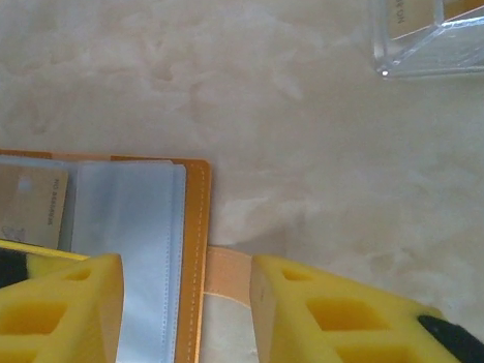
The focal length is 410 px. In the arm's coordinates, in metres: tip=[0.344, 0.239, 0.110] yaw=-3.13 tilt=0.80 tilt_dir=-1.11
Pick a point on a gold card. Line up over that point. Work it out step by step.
Gold card: at (25, 201)
Where the gripper would land: (277, 249)
Error right in the image ≈ -0.137 m
Error up in the image ≈ 0.025 m
Image right, in the arm's axes = (cos(yaw), sin(yaw)) = (cos(-3.13), sin(-3.13)) = (-1.000, -0.012)
Image up, in the arm's axes = (-sin(yaw), cos(yaw)) = (0.012, -1.000)
Move = error right × image right + error up × image up = -0.137 × (-1.000, -0.012) + 0.025 × (0.012, -1.000) = (0.137, -0.023) m
Goal = tip + move = (0.344, 0.239) + (0.137, -0.023) = (0.481, 0.216) m
Distance to move = √(0.137² + (-0.023)²) = 0.139 m
Lined up already (within 0.02 m)? 0.139 ≥ 0.02, so no
